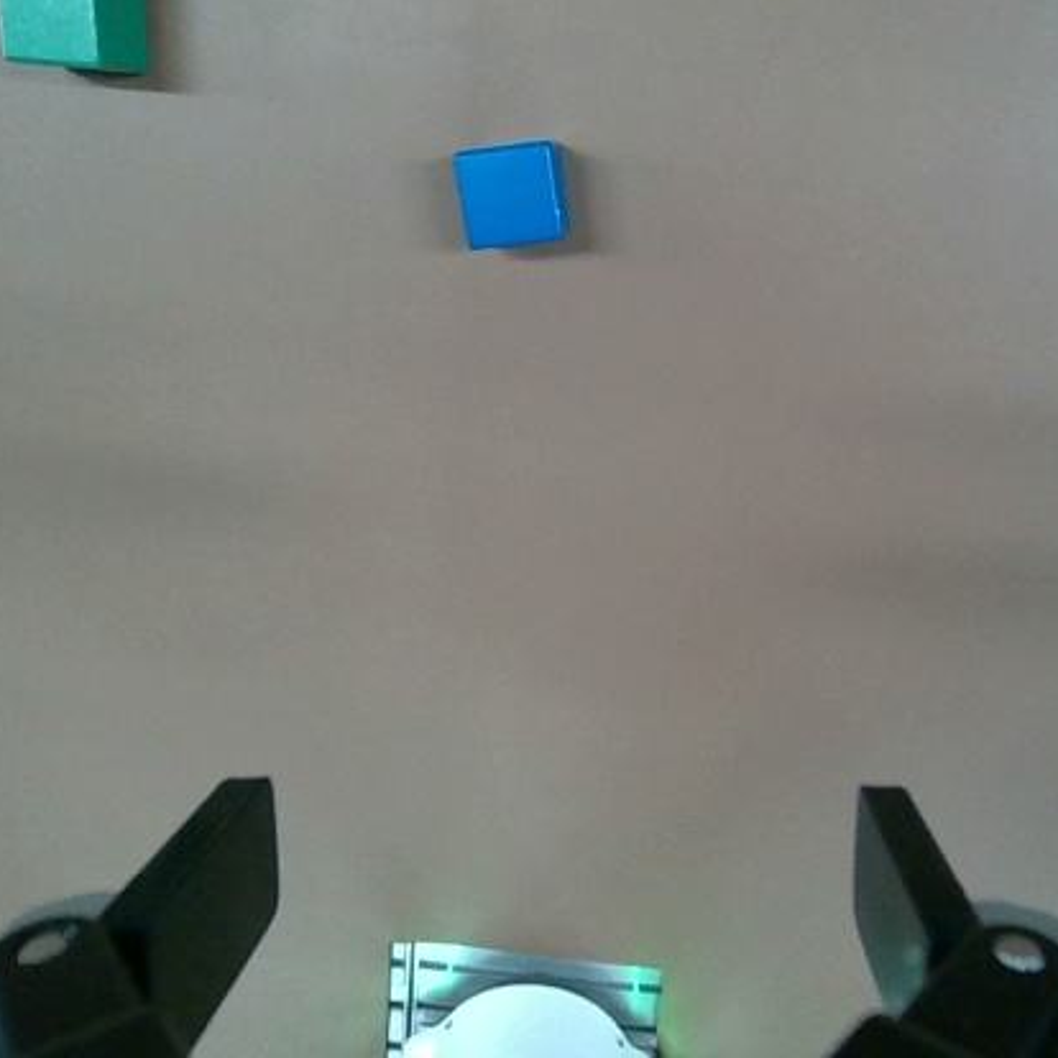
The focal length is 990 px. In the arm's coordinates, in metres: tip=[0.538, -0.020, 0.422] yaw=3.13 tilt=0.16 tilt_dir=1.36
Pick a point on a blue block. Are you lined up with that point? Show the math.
Blue block: at (514, 190)
Where the gripper would land: (639, 355)
Error right in the picture ≈ -0.061 m
Error up in the picture ≈ 0.094 m
Picture right, in the arm's axes = (cos(yaw), sin(yaw)) = (cos(3.13), sin(3.13)) = (-1.000, 0.012)
Picture up, in the arm's axes = (-sin(yaw), cos(yaw)) = (-0.012, -1.000)
Move = error right × picture right + error up × picture up = -0.061 × (-1.000, 0.012) + 0.094 × (-0.012, -1.000) = (0.060, -0.095) m
Target = tip + move = (0.538, -0.020) + (0.060, -0.095) = (0.598, -0.115) m
Length of the move = √(0.060² + (-0.095)²) = 0.112 m
Lined up (within 0.02 m)? 0.112 ≥ 0.02, so no
